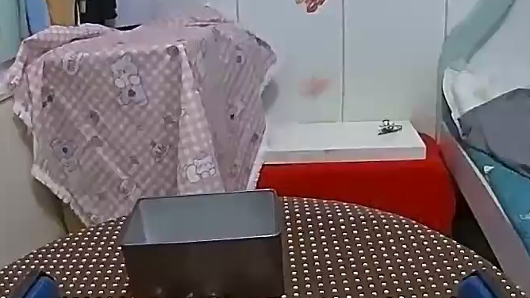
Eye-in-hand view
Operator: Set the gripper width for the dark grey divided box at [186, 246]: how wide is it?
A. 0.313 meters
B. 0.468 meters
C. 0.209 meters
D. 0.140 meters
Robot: D
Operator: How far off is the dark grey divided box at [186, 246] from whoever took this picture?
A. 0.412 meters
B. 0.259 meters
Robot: A
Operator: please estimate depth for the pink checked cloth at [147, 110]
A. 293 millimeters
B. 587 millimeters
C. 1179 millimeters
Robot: C
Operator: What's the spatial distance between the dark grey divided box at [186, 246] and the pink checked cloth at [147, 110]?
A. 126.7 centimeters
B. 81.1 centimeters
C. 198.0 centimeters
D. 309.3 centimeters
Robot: B
